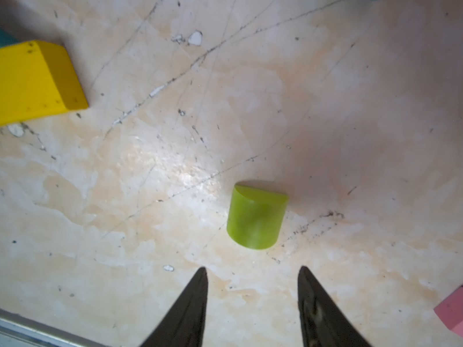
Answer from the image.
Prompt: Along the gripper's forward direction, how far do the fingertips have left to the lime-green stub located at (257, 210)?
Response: around 1 inch

